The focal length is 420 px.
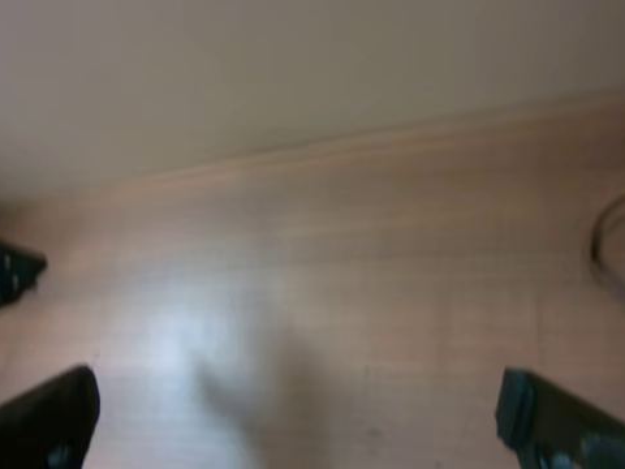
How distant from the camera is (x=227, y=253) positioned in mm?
692

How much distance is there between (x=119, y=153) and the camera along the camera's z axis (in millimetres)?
786

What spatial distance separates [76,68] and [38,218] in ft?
1.428

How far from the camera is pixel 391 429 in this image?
48.6 cm

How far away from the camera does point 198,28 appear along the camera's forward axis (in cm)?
54.9

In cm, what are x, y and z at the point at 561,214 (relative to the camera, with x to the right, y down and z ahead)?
(32.3, -2.6, 55.1)

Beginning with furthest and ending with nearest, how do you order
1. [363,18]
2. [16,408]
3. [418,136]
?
[418,136]
[363,18]
[16,408]

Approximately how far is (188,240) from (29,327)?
33.5cm

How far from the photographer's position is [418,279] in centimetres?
56.8

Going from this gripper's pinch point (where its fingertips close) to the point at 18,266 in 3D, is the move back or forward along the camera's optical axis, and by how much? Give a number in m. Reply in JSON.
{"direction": "forward", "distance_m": 0.299}

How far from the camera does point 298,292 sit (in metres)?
0.613

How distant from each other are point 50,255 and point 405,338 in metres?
0.712

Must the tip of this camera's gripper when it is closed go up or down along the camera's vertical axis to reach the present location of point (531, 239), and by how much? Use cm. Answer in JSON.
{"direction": "up", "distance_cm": 2.9}

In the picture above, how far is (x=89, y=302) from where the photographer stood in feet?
2.406

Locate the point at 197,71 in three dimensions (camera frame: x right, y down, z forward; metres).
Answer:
(-0.168, -0.239, 0.611)

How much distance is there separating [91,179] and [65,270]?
198 mm

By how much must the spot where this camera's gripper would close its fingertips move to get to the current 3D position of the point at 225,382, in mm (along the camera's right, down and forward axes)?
(-118, 169, 484)

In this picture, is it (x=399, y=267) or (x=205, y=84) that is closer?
(x=399, y=267)

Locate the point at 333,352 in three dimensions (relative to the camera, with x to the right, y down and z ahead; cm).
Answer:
(2.8, 15.4, 55.3)

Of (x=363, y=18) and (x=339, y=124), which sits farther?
(x=339, y=124)

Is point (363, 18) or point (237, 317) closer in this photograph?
point (363, 18)

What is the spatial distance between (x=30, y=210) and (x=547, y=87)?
3.390 ft

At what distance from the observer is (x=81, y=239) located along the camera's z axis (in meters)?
0.828

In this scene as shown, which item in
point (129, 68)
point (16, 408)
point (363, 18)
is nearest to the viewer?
point (16, 408)

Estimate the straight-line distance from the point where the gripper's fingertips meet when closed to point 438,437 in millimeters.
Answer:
442

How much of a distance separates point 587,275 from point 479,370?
17.3 cm

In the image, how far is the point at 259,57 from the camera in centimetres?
58.3
